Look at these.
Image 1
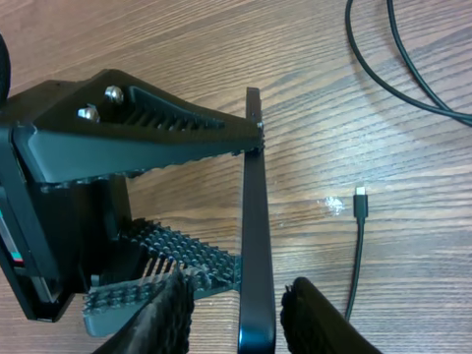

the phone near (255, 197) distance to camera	9.7cm
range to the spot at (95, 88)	12.3cm
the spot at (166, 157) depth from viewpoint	11.0cm
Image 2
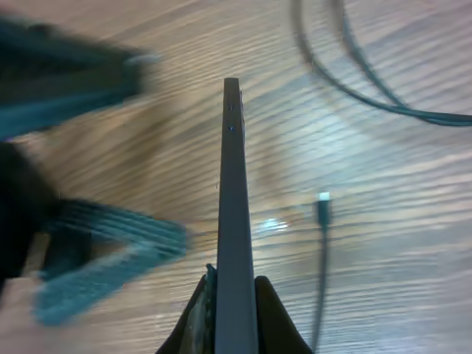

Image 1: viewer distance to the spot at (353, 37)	30.1cm
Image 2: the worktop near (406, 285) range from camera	25.1cm
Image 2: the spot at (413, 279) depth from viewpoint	25.0cm
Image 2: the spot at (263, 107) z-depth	29.6cm
